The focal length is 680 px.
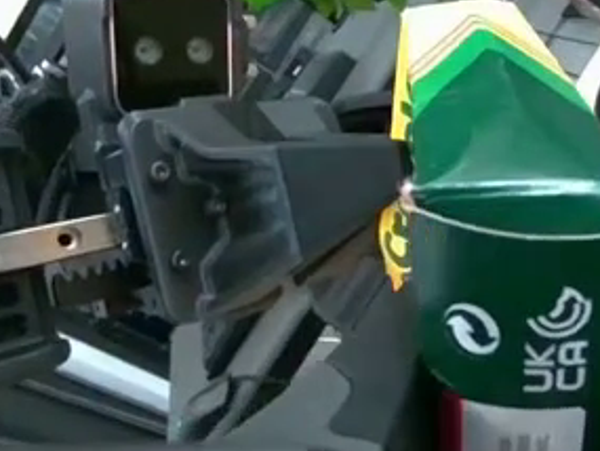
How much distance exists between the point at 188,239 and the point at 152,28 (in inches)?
2.68

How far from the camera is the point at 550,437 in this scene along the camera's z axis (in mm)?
70

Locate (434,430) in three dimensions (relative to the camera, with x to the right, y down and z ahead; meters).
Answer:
(0.016, 0.024, 0.079)

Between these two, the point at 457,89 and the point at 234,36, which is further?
the point at 234,36

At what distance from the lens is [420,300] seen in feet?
0.234

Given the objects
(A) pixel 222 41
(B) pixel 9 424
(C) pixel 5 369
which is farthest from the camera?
(B) pixel 9 424

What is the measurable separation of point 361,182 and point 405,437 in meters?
0.102

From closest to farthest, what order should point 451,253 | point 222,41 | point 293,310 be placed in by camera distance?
point 451,253 < point 222,41 < point 293,310

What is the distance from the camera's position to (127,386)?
3413mm

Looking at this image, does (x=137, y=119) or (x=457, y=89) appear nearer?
(x=457, y=89)

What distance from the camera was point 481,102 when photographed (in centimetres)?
7.9

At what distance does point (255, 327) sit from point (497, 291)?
3.176ft

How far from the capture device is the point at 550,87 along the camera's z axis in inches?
3.24

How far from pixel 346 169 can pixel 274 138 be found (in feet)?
0.081

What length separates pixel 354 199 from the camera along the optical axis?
0.164 m

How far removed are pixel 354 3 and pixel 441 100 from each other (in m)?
0.286

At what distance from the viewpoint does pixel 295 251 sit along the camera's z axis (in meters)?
0.168

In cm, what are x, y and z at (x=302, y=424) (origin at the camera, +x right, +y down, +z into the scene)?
(0.0, 1.8, 6.3)

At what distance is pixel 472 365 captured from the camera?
0.069 metres

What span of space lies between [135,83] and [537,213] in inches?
6.62

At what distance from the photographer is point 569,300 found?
6.3cm

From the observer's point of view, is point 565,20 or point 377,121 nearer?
point 377,121

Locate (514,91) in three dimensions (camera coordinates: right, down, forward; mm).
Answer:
(26, -17, 80)
